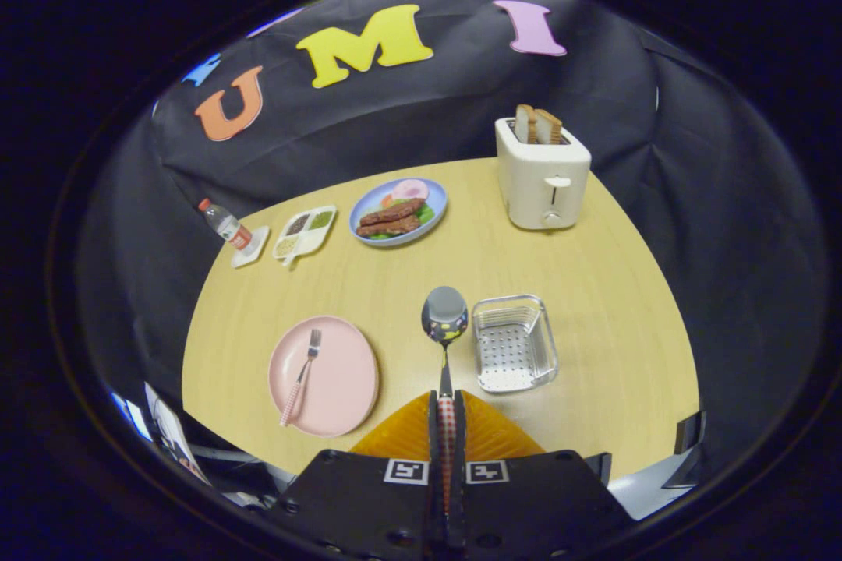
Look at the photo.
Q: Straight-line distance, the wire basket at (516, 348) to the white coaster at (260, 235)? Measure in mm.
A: Roughly 729 mm in a straight line.
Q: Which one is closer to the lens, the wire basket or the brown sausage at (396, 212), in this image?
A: The wire basket, I think.
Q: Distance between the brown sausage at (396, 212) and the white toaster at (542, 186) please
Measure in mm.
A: That's roughly 268 mm.
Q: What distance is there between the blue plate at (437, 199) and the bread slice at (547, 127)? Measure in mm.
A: About 279 mm apart.
